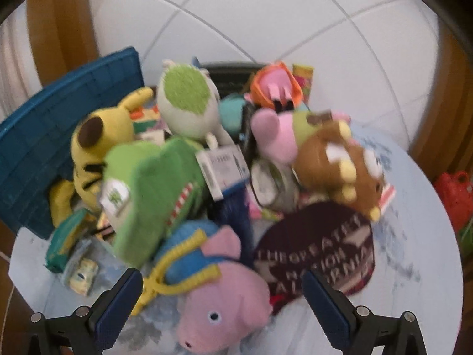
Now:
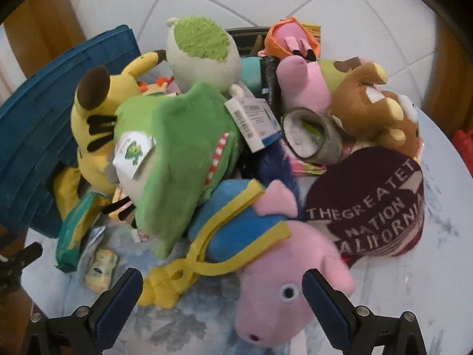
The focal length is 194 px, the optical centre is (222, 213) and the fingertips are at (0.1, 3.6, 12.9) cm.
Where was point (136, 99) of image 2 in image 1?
[123, 148]
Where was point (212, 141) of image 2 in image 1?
[176, 193]
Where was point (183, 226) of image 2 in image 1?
[148, 255]
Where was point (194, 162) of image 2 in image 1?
[158, 211]
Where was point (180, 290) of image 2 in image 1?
[143, 302]
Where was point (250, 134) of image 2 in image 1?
[212, 184]
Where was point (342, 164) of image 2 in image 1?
[294, 215]
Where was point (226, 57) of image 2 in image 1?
[203, 111]
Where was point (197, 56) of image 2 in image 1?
[179, 107]
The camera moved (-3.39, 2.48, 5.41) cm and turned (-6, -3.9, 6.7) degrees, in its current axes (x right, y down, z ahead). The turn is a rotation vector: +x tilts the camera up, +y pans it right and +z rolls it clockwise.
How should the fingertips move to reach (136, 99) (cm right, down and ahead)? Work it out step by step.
Match in image 1: (123, 148)
Lens distortion: too large to triangulate
Depth by eye ≈ 14.9 cm
Right of the camera ≈ -8.3 cm
Down from the camera ≈ -11.0 cm
From the fingertips = (right, down, depth) - fingertips = (-8.3, -11.0, 14.9) - (0.1, 3.6, 12.9) = (-8.4, -14.6, 2.0) cm
Between the fingers? no
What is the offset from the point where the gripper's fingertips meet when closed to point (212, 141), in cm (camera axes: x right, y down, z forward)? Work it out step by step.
Match in image 1: (176, 193)
Lens distortion: too large to triangulate
Depth by eye ≈ 16.9 cm
Right of the camera ≈ -0.9 cm
Down from the camera ≈ -6.6 cm
From the fingertips = (right, down, depth) - fingertips = (-0.9, -6.6, 16.9) - (0.1, 3.6, 12.9) = (-1.0, -10.2, 4.0) cm
Between the fingers? no
